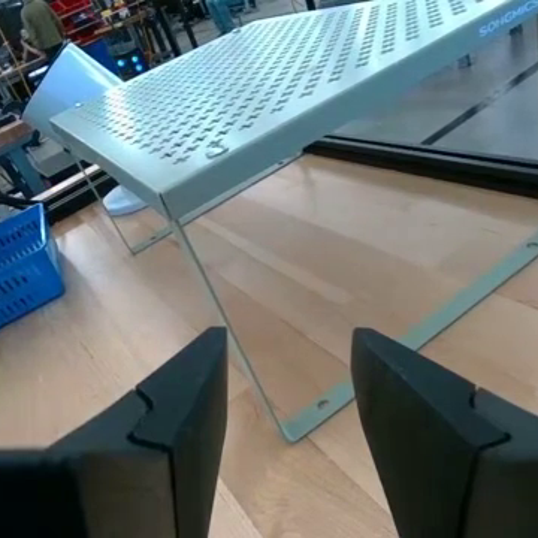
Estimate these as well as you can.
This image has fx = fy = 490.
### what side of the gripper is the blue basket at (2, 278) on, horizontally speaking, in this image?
left

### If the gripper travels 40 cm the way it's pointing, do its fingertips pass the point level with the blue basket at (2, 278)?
yes

